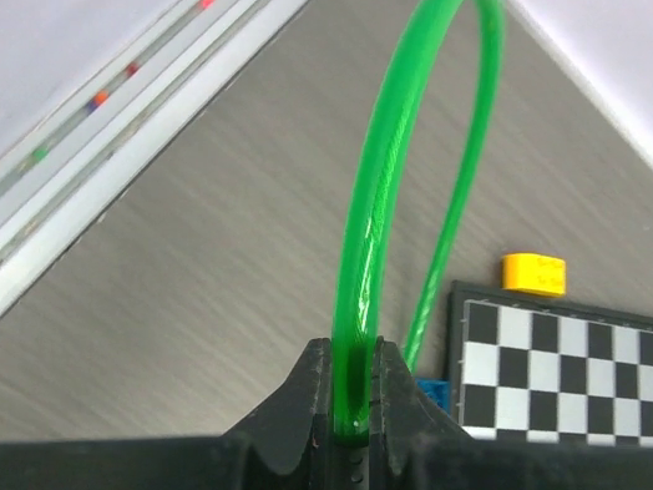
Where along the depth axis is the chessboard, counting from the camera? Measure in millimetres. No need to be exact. 505mm
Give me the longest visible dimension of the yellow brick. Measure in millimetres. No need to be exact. 59mm
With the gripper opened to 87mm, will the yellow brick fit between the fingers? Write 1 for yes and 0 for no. 1
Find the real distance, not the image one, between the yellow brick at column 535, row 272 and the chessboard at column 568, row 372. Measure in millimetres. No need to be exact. 103mm
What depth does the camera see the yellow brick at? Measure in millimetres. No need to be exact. 483mm
